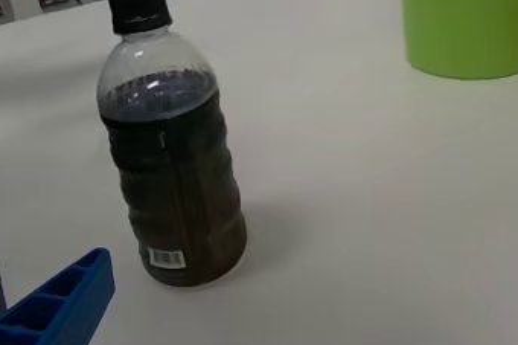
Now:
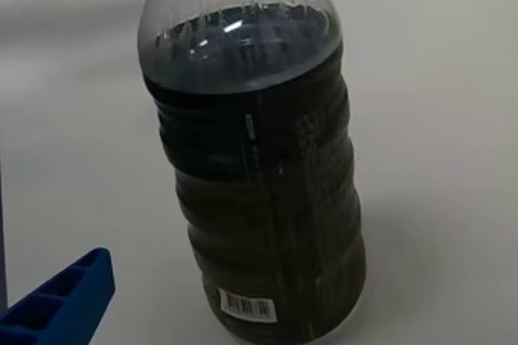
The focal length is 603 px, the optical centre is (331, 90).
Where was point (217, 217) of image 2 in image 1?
[145, 197]
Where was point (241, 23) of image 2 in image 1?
[156, 83]
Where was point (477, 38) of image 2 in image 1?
[349, 88]
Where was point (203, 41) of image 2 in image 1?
[135, 94]
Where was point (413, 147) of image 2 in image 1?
[291, 165]
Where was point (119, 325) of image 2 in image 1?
hidden
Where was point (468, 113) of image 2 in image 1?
[332, 141]
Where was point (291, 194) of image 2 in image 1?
[189, 180]
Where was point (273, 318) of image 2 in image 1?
[183, 264]
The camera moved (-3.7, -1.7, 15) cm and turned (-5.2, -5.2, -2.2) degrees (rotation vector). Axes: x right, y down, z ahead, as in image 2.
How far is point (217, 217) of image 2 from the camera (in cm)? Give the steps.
In image 1: (145, 197)
Lens distortion: small
Without the rotation = (145, 197) rotated by (5.2, 5.2, 2.2) degrees = (202, 134)
Disparity in y = 134 − 217 = -83 px
Pixels from centre = 134 − 90 = 44 px
Depth = (focal length × move down − pixels from centre × move ahead) ÷ disparity = (603 × (-1.7) − 44 × 15) ÷ (-83) = (-1025.1 − 660) ÷ (-83) = -1685.1 ÷ (-83) = 20.3 cm
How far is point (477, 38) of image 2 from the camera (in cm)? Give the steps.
In image 1: (349, 88)
Lens distortion: small
Without the rotation = (349, 88) rotated by (5.2, 5.2, 2.2) degrees = (405, 35)
Disparity in x = 405 − 477 = -72 px
Pixels from centre = 405 − 331 = 74 px
Depth = (focal length × move right − pixels from centre × move ahead) ÷ disparity = (603 × (-3.7) − 74 × 15) ÷ (-72) = (-2231.1 − 1110) ÷ (-72) = -3341.1 ÷ (-72) = 46.4 cm
